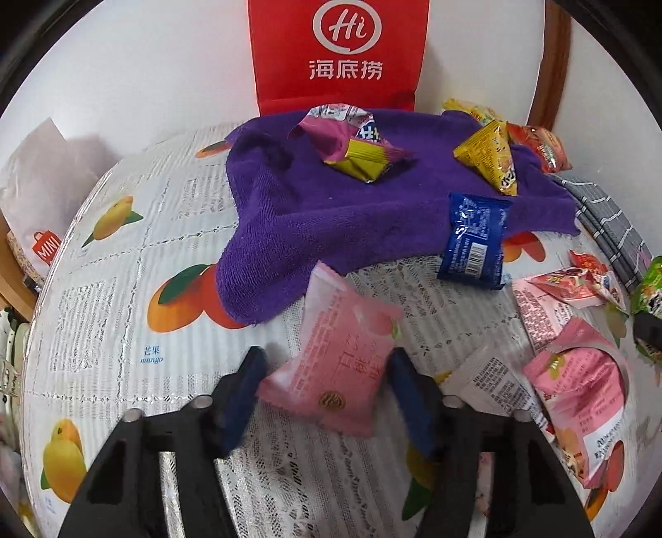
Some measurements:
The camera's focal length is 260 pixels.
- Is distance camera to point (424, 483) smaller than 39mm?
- No
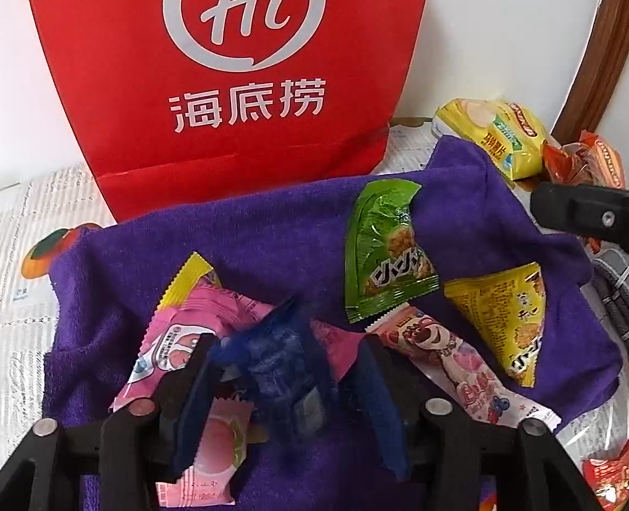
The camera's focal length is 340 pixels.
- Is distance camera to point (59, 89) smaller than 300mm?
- Yes
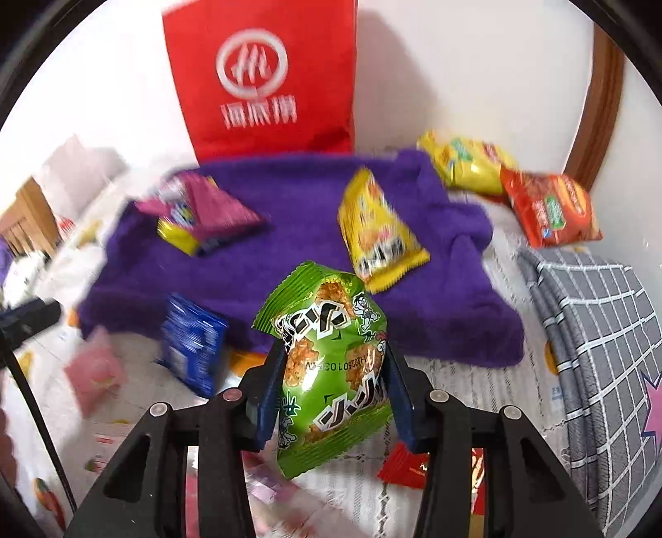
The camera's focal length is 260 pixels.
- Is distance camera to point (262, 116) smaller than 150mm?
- No
